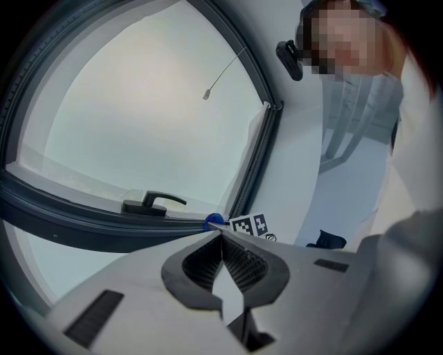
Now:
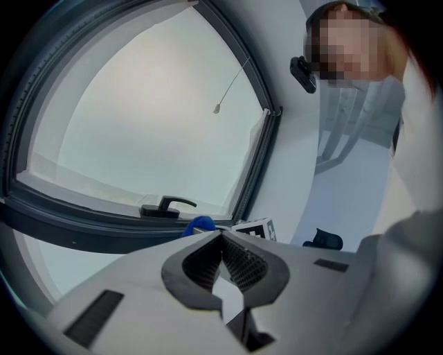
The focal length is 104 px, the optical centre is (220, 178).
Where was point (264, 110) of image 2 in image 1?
[264, 103]
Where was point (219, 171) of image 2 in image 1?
[213, 167]
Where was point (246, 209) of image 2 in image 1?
[244, 209]
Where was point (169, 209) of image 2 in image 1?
[154, 205]
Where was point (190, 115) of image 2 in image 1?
[178, 105]
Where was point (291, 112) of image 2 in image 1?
[292, 107]
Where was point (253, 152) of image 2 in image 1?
[252, 147]
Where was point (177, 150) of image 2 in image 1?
[164, 141]
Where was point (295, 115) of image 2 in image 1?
[297, 109]
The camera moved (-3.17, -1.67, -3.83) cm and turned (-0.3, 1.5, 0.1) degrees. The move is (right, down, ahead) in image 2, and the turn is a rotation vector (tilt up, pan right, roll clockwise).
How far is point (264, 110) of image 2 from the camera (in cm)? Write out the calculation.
In image 1: (264, 103)
Lens distortion: too large to triangulate
Depth ≈ 56.6 cm
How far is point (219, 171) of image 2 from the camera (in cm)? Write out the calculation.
In image 1: (213, 167)
Lens distortion: small
Without the rotation = (213, 167) rotated by (0.3, -1.5, -0.1) degrees = (210, 166)
Parallax in x = 210 − 219 = -9 px, too small to triangulate
Depth ≈ 44.4 cm
